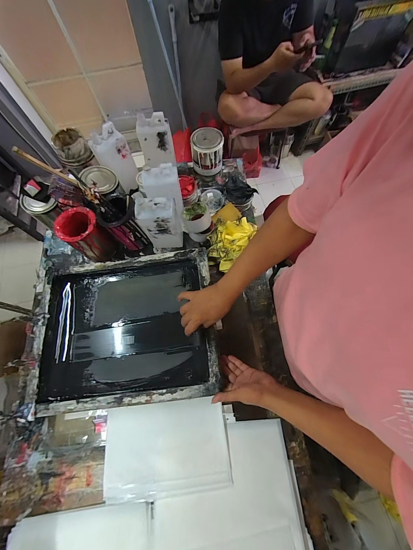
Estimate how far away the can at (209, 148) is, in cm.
73.9
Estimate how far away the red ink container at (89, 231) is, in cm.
63.8
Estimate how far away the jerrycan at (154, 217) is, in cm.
57.6
